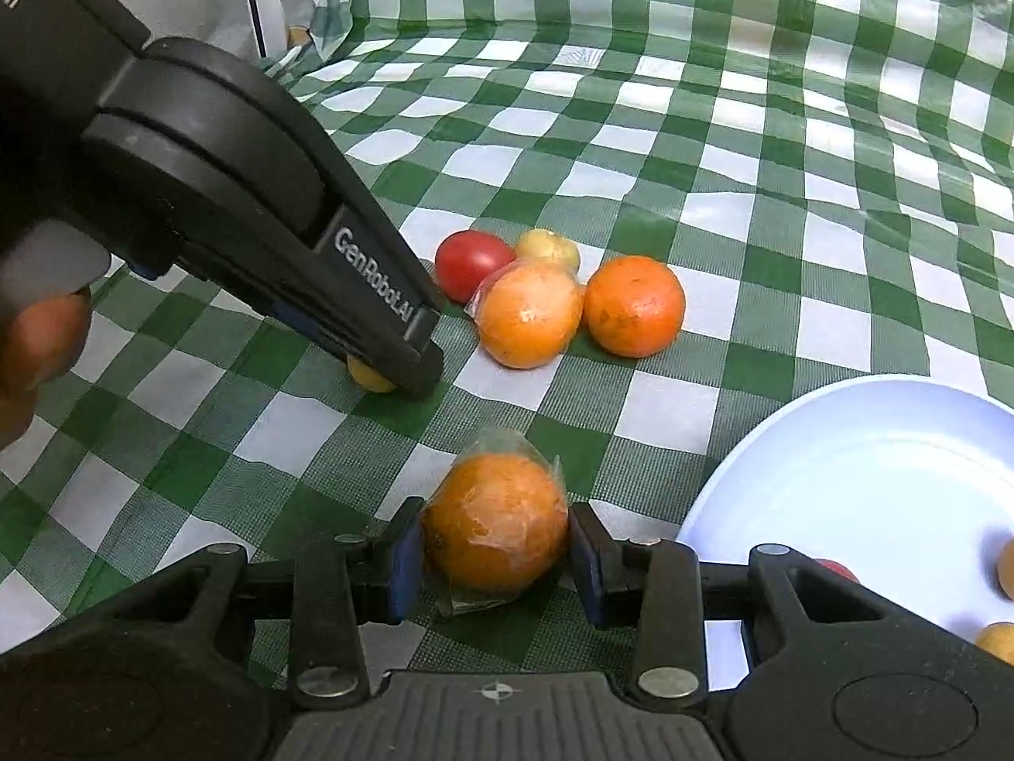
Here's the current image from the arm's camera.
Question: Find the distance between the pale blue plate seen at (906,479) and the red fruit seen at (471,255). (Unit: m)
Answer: 0.181 m

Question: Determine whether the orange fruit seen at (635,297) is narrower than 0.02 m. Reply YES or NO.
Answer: NO

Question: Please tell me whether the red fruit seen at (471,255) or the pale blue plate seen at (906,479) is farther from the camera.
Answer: the red fruit

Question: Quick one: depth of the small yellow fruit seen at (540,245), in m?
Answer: 0.223 m

